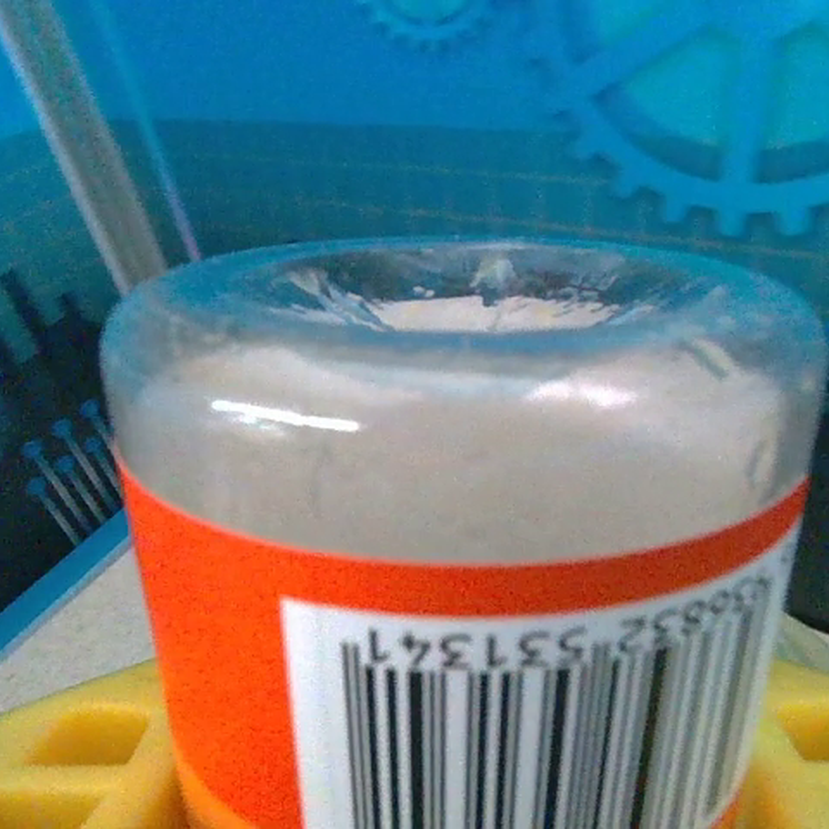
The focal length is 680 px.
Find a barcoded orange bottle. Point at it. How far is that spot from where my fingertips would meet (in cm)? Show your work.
Where the fingertips would meet: at (458, 672), depth ~ 9.3 cm
Barcoded orange bottle: at (467, 496), depth ~ 4.1 cm
Forward = object depth - fingertip depth = 4.1 - 9.3 = -5.2 cm
Right of the fingertips ~ 0.0 cm
Down from the fingertips ~ -3.0 cm
Straight-line distance = sqrt(forward**2 + right**2 + down**2) = sqrt((-5.2)**2 + 0.0**2 + (-3.0)**2) = 6.0 cm
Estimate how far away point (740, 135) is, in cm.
39.1
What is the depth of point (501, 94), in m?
0.449
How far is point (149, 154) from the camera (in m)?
0.663
